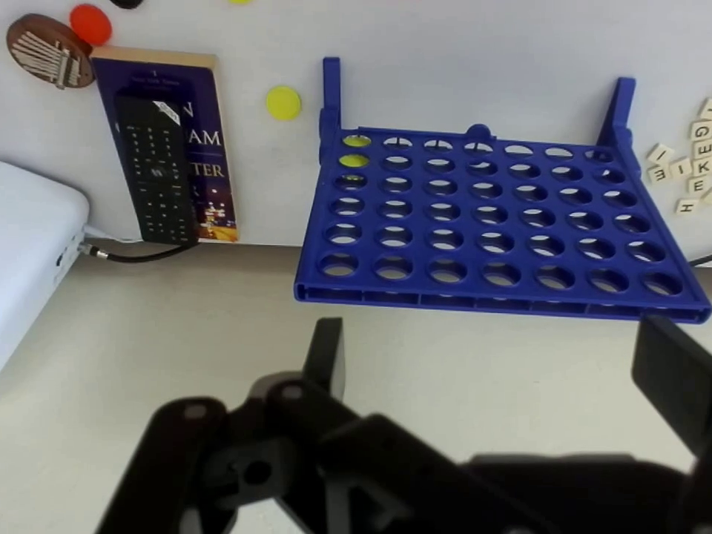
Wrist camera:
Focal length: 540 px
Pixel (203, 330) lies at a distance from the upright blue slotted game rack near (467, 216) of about 342 mm.
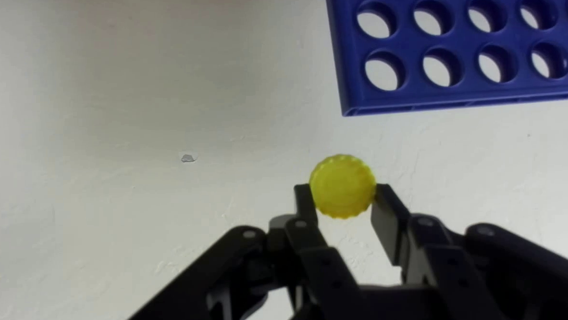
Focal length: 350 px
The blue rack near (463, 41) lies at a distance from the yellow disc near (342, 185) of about 123 mm.
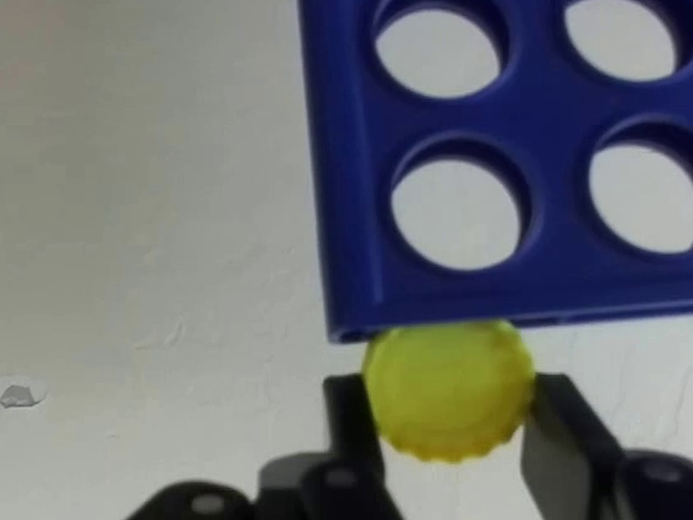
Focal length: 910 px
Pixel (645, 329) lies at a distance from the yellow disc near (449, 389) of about 278 mm.
